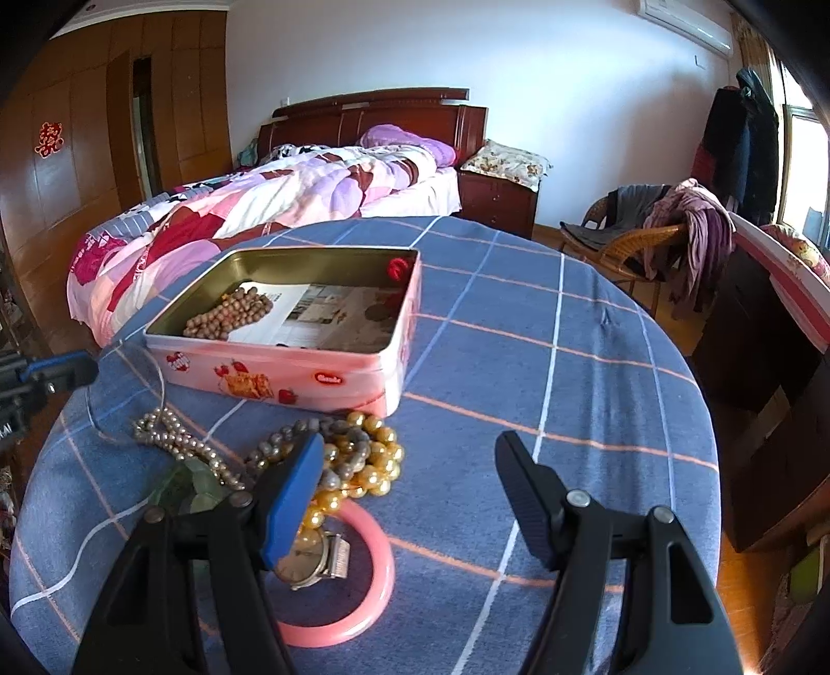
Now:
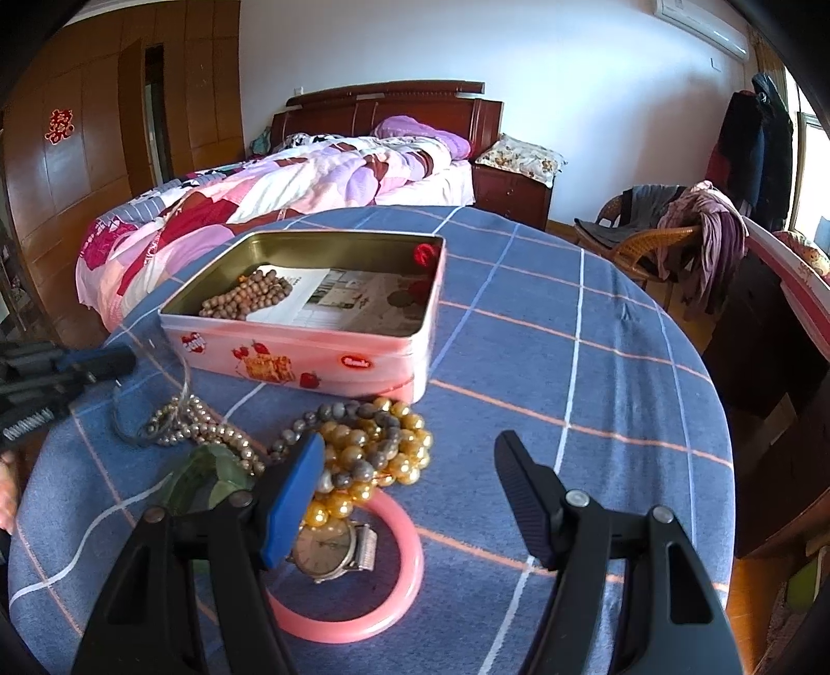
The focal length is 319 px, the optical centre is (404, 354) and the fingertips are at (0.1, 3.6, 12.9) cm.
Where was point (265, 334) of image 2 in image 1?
[244, 353]
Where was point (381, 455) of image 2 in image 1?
[347, 467]
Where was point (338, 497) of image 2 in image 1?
[310, 508]
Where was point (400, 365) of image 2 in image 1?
[371, 380]
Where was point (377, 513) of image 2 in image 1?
[350, 524]
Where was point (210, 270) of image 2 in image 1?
[193, 290]
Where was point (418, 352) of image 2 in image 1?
[388, 367]
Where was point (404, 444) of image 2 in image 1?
[374, 456]
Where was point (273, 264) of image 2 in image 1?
[254, 281]
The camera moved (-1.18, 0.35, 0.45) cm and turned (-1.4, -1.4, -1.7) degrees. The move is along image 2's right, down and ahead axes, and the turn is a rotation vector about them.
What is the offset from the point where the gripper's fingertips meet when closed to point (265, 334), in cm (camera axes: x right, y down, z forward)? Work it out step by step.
In image 1: (244, 353)
Lens distortion: too large to triangulate
Estimated depth: about 16.5 cm
Right of the camera: about -7.8 cm
Down from the camera: about -1.1 cm
Offset = (right, down, depth) - fingertips = (-7.8, -1.1, 16.5) - (0.1, 3.6, 12.9) = (-7.9, -4.7, 3.6) cm
Between the fingers? no
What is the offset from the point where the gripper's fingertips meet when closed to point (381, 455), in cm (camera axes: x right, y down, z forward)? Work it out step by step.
In image 1: (347, 467)
Lens distortion: small
Without the rotation = (347, 467) rotated by (1.4, 1.4, 1.7) degrees = (352, 456)
Parallax in x = 352 - 381 = -29 px
Pixels from centre = 352 - 404 = -52 px
Depth = (focal length * move right - pixels from centre * move ahead) / parallax = (319 * (-1.18) - (-52) * 0.45) / (-29) = (-376.42 - (-23.4)) / (-29) = -353.02 / (-29) = 12.2 cm
Right of the camera = (x - centre x) * depth / focal length = (381 - 404) * 12.2 / 319 = -0.9 cm
Down from the camera = (y - centre y) * depth / focal length = (455 - 354) * 12.2 / 319 = 3.9 cm
Offset = (right, down, depth) - fingertips = (-0.9, 3.9, 12.2) - (0.1, 3.6, 12.9) = (-1.0, 0.3, -0.7) cm
Between the fingers? yes
